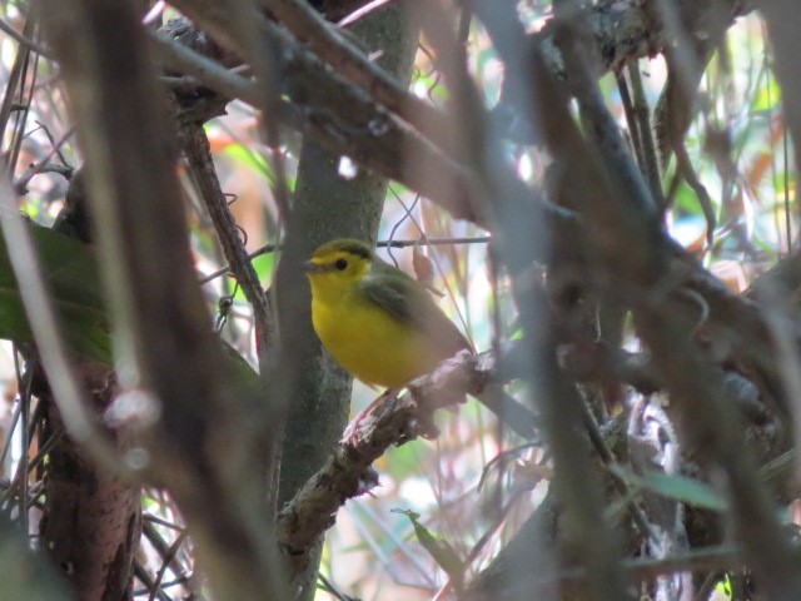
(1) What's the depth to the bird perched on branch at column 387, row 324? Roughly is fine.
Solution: Seen from the camera, the bird perched on branch at column 387, row 324 lies at a depth of 70 centimeters.
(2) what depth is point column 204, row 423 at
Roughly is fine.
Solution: Relative to the camera, point column 204, row 423 sits at a depth of 31 centimeters.
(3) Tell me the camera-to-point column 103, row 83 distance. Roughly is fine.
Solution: The camera is separated from point column 103, row 83 by 30 centimeters.
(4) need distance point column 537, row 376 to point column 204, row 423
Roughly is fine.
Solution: distance from point column 537, row 376 to point column 204, row 423 is roughly 6 centimeters
